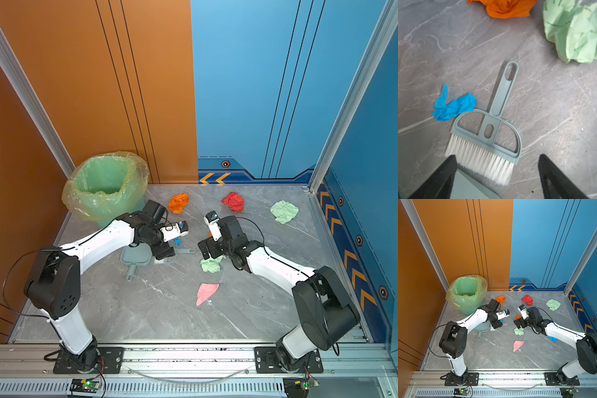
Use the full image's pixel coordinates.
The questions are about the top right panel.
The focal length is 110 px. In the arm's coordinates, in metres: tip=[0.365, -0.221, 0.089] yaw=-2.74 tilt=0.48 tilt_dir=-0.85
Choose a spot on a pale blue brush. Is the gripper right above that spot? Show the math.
Pale blue brush: pixel (488, 131)
Spot straight below the gripper: (504, 132)
Error right in the image ≈ -0.024 m
Error up in the image ≈ 0.002 m
Image right, in the arm's axes = (cos(yaw), sin(yaw)) = (cos(-2.74), sin(-2.74)) = (-0.920, -0.391)
Image up, in the arm's axes = (-sin(yaw), cos(yaw)) = (0.391, -0.920)
Move = error right * image right + error up * image up = -0.024 * (-0.920, -0.391) + 0.002 * (0.391, -0.920) = (0.023, 0.008) m
New position = tip + move = (0.365, -0.221) + (0.023, 0.008) = (0.388, -0.213) m
Length of the move = sqrt(0.023^2 + 0.008^2) = 0.024 m
Lined up (within 0.02 m)? 0.024 >= 0.02, so no
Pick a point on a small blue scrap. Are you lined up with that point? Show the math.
Small blue scrap: pixel (453, 107)
Spot straight below the gripper: (504, 132)
Error right in the image ≈ -0.079 m
Error up in the image ≈ 0.036 m
Image right, in the arm's axes = (cos(yaw), sin(yaw)) = (cos(-2.74), sin(-2.74)) = (-0.920, -0.391)
Image up, in the arm's axes = (-sin(yaw), cos(yaw)) = (0.391, -0.920)
Move = error right * image right + error up * image up = -0.079 * (-0.920, -0.391) + 0.036 * (0.391, -0.920) = (0.087, -0.002) m
New position = tip + move = (0.365, -0.221) + (0.087, -0.002) = (0.452, -0.223) m
Length of the move = sqrt(0.087^2 + (-0.002)^2) = 0.087 m
Lined up (within 0.02 m)? 0.087 >= 0.02, so no
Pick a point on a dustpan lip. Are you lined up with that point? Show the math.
Dustpan lip: pixel (469, 187)
Spot straight below the gripper: (504, 132)
Error right in the image ≈ -0.052 m
Error up in the image ≈ -0.080 m
Image right, in the arm's axes = (cos(yaw), sin(yaw)) = (cos(-2.74), sin(-2.74)) = (-0.920, -0.391)
Image up, in the arm's axes = (-sin(yaw), cos(yaw)) = (0.391, -0.920)
Move = error right * image right + error up * image up = -0.052 * (-0.920, -0.391) + (-0.080) * (0.391, -0.920) = (0.017, 0.094) m
New position = tip + move = (0.365, -0.221) + (0.017, 0.094) = (0.382, -0.127) m
Length of the move = sqrt(0.017^2 + 0.094^2) = 0.096 m
Lined up (within 0.02 m)? 0.096 >= 0.02, so no
